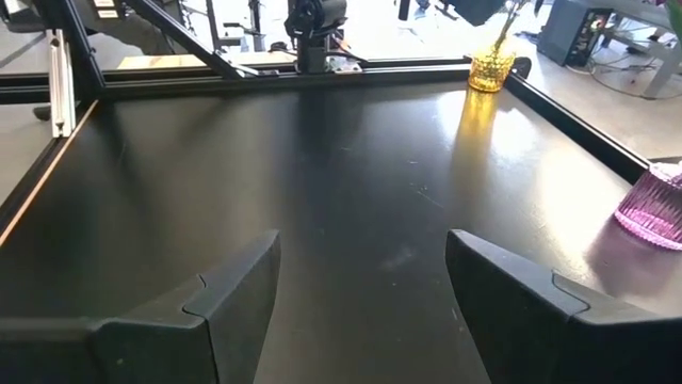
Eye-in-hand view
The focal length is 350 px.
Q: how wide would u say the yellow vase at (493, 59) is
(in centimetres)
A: About 6.6 cm.
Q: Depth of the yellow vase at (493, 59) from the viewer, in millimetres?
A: About 593 mm.
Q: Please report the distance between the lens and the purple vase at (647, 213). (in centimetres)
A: About 35.0 cm.
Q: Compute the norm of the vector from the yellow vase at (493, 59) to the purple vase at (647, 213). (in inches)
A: About 13.8 in.
